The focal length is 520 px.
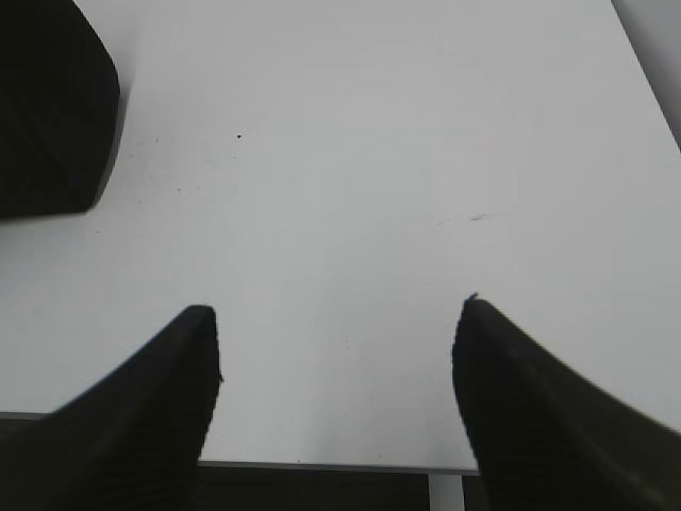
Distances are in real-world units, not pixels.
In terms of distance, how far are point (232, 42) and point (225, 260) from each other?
0.824 ft

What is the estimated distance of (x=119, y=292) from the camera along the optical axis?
0.367 m

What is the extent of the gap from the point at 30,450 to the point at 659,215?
1.380ft

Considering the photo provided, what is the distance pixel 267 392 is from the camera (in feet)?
1.063

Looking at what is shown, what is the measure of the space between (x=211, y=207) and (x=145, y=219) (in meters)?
0.050

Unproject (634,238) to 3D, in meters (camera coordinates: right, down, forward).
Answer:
(0.208, 0.002, 0.375)

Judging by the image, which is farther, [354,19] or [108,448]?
[354,19]

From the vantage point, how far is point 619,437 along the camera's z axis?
0.227 feet

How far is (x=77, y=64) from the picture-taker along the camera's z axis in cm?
40.8

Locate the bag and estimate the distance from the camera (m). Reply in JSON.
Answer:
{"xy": [49, 108], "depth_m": 0.371}

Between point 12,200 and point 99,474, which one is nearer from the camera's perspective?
point 99,474

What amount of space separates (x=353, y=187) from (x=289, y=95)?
12.2 cm

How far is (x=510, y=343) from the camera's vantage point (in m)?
0.096

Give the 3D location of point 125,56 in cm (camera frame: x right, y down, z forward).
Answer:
(-21.1, -17.3, 50.9)

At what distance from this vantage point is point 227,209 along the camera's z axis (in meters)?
0.404

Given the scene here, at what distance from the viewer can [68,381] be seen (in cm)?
33.3

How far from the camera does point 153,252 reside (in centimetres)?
38.4

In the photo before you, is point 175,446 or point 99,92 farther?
point 99,92
